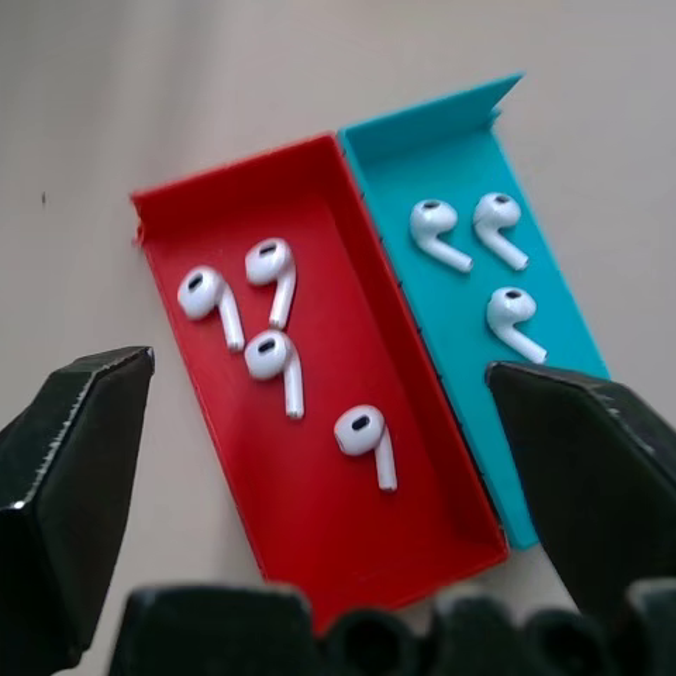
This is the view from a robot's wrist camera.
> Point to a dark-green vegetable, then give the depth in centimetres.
No dark-green vegetable in view, so I can't say.
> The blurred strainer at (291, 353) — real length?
I can't spot any blurred strainer.
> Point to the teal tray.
(542, 317)
